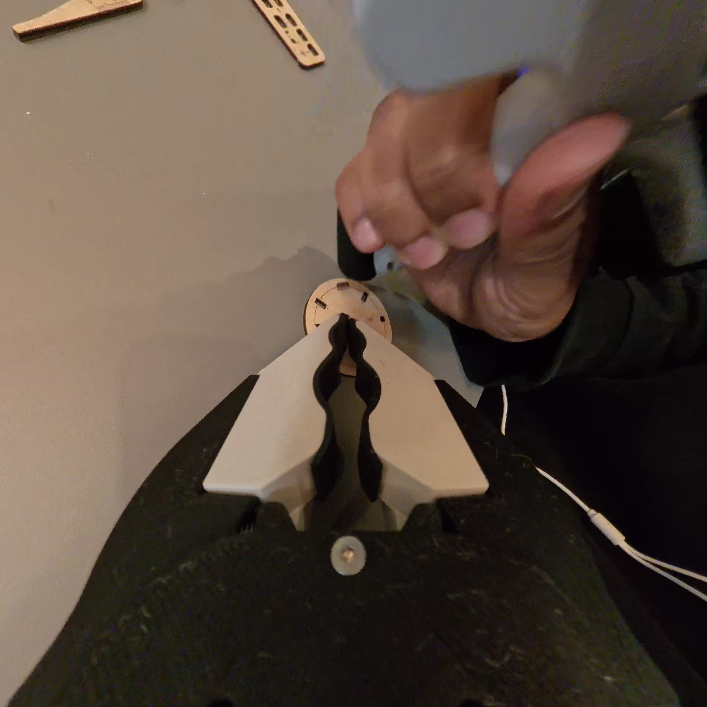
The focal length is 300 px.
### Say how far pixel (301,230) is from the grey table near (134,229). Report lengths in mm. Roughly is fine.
72 millimetres

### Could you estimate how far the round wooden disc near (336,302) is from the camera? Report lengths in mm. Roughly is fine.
156 millimetres

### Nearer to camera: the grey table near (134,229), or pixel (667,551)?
the grey table near (134,229)

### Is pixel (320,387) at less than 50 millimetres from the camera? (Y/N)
N

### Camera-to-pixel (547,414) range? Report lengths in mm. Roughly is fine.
200 millimetres

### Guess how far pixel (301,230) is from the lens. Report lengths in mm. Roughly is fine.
154 millimetres

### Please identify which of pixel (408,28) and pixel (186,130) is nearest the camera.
pixel (408,28)

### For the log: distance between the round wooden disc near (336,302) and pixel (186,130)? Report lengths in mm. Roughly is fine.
100 millimetres

